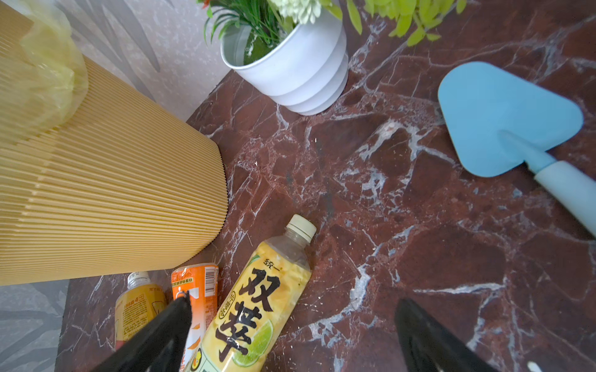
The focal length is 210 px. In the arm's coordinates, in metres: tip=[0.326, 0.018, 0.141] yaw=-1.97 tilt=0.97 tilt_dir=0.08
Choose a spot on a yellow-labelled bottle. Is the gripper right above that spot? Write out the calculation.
Yellow-labelled bottle: at (243, 332)
Going straight down, the gripper lands at: (367, 287)
Error right in the picture ≈ -0.091 m
Error up in the picture ≈ -0.032 m
Picture right, in the arm's axes = (cos(yaw), sin(yaw)) = (cos(-1.97), sin(-1.97)) = (-0.389, -0.921)
Picture up, in the arm's axes = (-sin(yaw), cos(yaw)) = (0.921, -0.389)
Move = error right * picture right + error up * picture up = -0.091 * (-0.389, -0.921) + (-0.032) * (0.921, -0.389) = (0.006, 0.096) m
New position = tip + move = (0.326, 0.018) + (0.006, 0.096) = (0.332, 0.114) m
Distance to move = sqrt(0.006^2 + 0.096^2) = 0.096 m
Lined up (within 0.02 m)? 0.096 >= 0.02, so no
